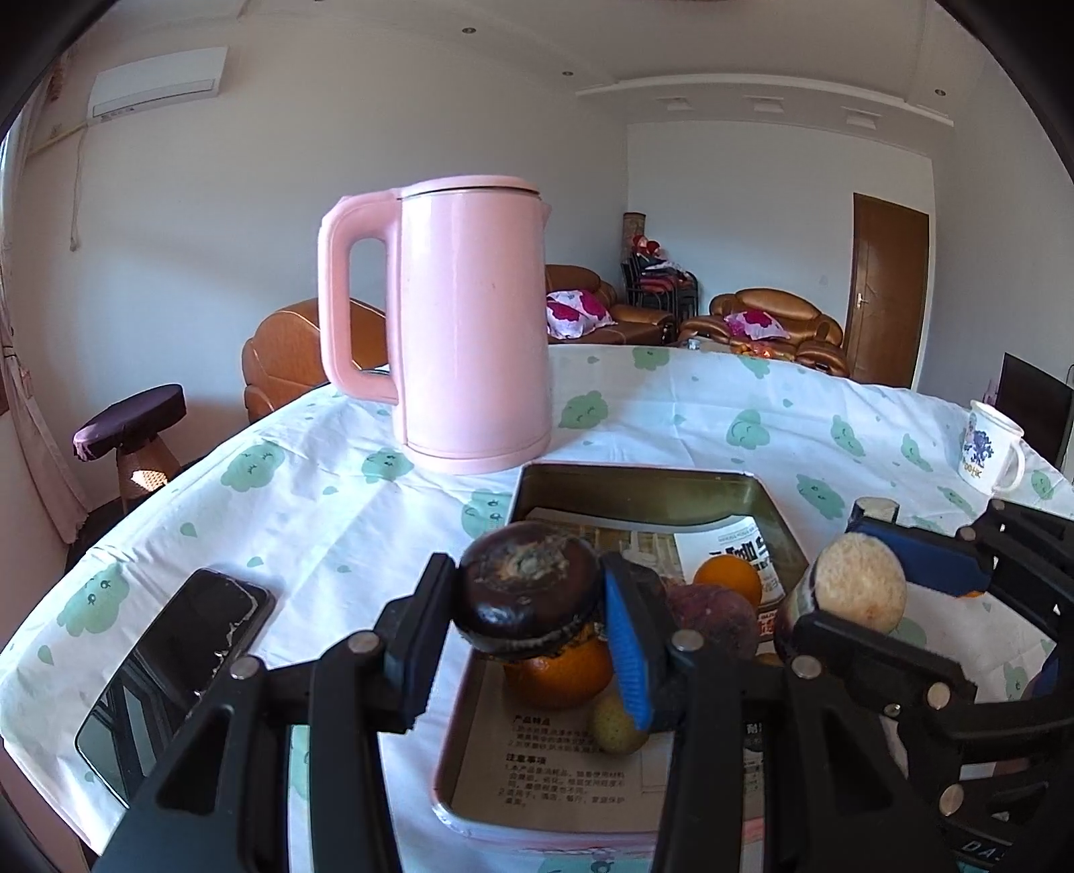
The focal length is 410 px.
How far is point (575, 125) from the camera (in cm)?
303.9
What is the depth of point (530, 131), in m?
2.704
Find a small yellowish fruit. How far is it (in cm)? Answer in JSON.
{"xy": [615, 722], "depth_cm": 12.1}
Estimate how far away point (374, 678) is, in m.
0.069
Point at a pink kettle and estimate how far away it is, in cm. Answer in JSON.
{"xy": [470, 323], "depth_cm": 28.7}
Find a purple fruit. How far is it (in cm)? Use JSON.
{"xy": [712, 618], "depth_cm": 13.0}
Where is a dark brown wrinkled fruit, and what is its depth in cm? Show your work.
Position in the image: (529, 588)
Edge pixels: (455, 591), (601, 591)
Size in the image = 601 − 455 = 146 px
Real size ≈ 3.9 cm
Distance = focal length × real size / size in the image = 410 × 3.9 / 146 = 11.0 cm
